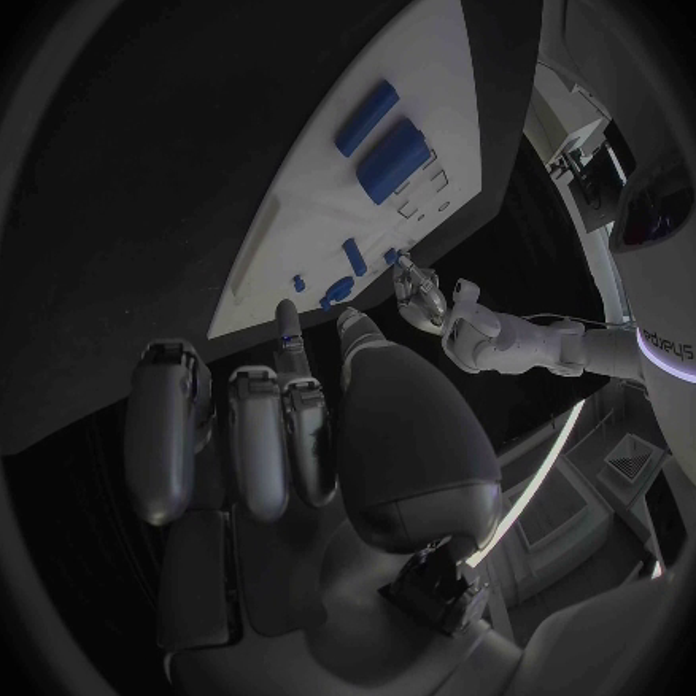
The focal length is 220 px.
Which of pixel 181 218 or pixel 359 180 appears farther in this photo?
pixel 359 180

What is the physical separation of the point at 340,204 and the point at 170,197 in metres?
0.145

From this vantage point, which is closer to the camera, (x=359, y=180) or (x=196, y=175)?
(x=196, y=175)

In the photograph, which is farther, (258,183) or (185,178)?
(258,183)

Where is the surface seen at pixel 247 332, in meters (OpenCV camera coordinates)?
(-0.175, -0.021, 0.347)

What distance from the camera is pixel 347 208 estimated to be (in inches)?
7.87

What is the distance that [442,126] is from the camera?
144 millimetres

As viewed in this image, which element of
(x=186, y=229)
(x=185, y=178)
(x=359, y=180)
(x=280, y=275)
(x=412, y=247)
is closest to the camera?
(x=185, y=178)

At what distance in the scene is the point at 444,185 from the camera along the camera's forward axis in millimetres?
222

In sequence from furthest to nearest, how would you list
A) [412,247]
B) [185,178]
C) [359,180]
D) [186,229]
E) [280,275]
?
1. [412,247]
2. [280,275]
3. [359,180]
4. [186,229]
5. [185,178]

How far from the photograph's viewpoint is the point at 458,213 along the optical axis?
397 millimetres

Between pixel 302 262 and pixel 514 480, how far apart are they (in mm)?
3751

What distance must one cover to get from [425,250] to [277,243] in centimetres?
45.8

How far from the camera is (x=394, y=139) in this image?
0.132 metres

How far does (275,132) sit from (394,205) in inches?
6.18

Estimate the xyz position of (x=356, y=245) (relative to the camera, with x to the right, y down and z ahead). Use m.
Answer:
(0.012, -0.109, 0.273)

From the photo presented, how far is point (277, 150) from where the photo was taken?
116 mm

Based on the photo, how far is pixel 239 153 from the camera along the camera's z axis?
102mm

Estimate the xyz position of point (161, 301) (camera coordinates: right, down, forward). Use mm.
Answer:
(-179, -37, 157)

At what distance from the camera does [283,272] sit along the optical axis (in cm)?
22.3

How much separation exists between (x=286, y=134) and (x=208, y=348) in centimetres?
29.4

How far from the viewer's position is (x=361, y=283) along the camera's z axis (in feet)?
1.559

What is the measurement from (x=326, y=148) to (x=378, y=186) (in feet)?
0.162
